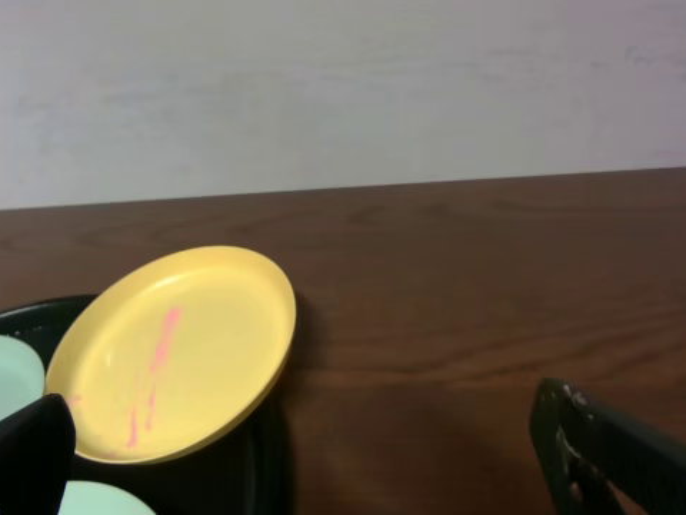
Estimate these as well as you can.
teleop check: sideways distance from claw to the yellow plate located at (179, 351), in cm?
Left by 8.4 cm.
How far forward of the tool tip is the yellow plate located at (179, 351), along the tool axis, in cm?
21.5 cm.
